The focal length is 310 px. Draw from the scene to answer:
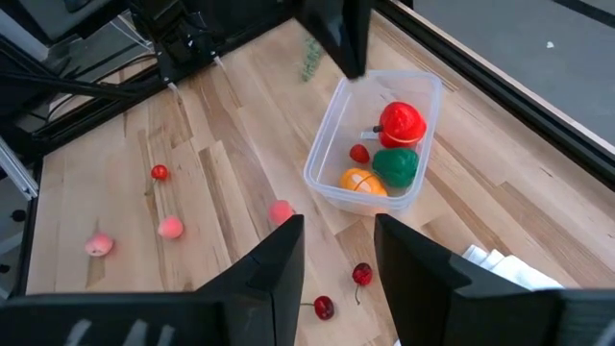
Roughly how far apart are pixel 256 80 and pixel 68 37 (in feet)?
2.113

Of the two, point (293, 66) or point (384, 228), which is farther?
point (293, 66)

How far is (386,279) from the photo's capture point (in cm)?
9.1

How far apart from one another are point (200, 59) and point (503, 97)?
0.537 meters

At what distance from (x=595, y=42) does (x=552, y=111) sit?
1.450 meters

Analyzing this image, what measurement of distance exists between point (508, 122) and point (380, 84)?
17.0 centimetres

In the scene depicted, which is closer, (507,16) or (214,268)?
(214,268)

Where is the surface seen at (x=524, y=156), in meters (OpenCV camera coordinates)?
(0.248, -0.021, 0.366)

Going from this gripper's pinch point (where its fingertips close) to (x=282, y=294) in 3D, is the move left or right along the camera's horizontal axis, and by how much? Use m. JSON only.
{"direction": "left", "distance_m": 0.017}

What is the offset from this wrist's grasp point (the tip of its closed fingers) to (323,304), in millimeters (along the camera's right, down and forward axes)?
(0, 117, 216)

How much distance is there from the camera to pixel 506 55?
4.750 ft

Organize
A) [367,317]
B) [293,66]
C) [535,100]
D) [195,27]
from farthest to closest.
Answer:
1. [195,27]
2. [293,66]
3. [535,100]
4. [367,317]

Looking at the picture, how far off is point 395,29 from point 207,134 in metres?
0.374

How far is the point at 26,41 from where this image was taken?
2657 mm

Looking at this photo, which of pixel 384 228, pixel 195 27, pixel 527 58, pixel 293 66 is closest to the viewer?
pixel 384 228

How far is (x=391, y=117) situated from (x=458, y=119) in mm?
104

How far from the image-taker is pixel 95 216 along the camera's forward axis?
0.505m

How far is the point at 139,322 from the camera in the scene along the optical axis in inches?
1.41

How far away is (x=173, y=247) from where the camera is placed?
43.3cm

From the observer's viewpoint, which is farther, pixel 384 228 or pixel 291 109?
pixel 291 109

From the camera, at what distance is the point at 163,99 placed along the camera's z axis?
2.044ft

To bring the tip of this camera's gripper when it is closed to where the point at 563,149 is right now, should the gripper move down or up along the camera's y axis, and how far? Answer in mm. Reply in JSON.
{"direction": "up", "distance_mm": 46}

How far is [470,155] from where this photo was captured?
38.5cm

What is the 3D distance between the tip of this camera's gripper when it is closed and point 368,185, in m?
0.257

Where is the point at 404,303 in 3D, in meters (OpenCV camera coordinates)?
(0.023, 0.033, 0.079)

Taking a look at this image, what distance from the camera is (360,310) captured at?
0.329 m

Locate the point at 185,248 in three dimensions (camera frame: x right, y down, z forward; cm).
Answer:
(-17.5, 10.2, 42.6)
